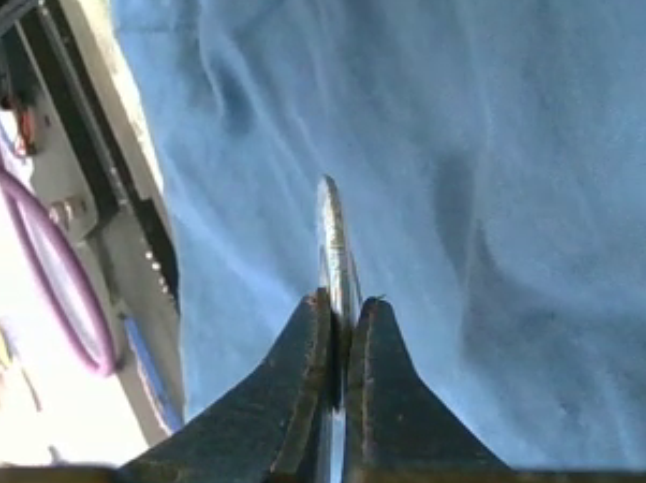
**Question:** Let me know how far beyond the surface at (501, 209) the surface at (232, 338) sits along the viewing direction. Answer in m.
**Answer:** I'd say 0.122 m.

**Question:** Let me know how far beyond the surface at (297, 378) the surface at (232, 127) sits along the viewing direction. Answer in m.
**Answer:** I'd say 0.130 m.

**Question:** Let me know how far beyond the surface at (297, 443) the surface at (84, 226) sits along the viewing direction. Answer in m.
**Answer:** I'd say 0.301 m.

